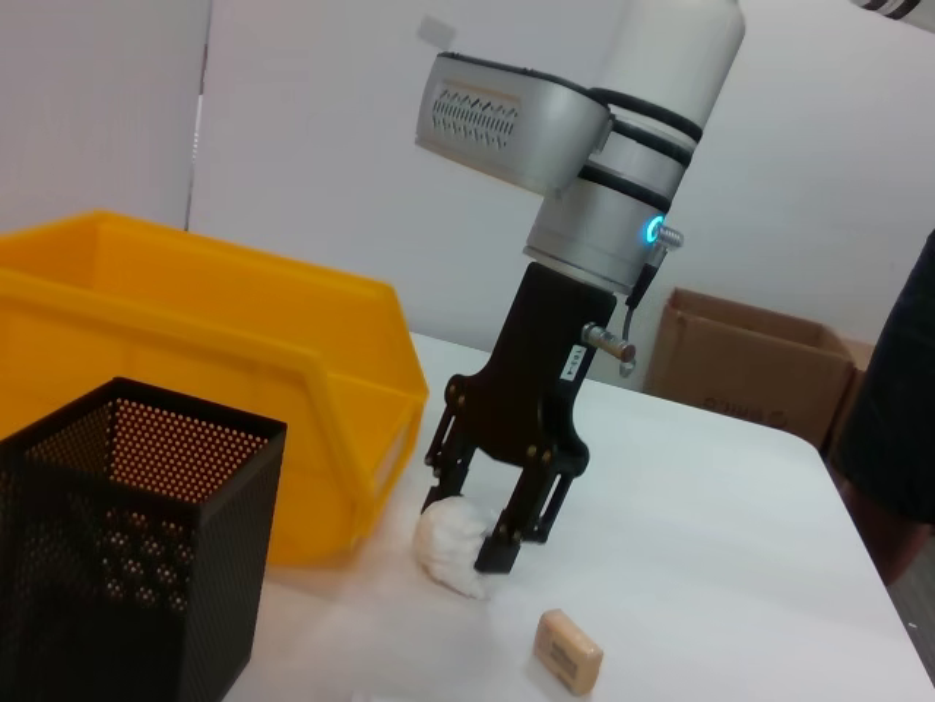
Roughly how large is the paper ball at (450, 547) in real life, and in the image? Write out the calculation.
True span ~ 4.8 cm
Opposite edges: (447, 588), (456, 495)
Span in pixels = sqrt((456 - 447)**2 + (588 - 495)**2) = 93 px
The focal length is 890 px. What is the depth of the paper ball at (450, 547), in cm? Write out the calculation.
Depth = focal length * true span / span in pixels = 890 * 4.8 / 93 = 45.9 cm
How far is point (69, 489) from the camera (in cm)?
28.7
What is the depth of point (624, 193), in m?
0.40
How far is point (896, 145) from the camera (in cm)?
257.3
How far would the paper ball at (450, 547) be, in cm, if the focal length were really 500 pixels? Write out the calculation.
Depth = focal length * true span / span in pixels = 500 * 4.8 / 93 = 25.8 cm
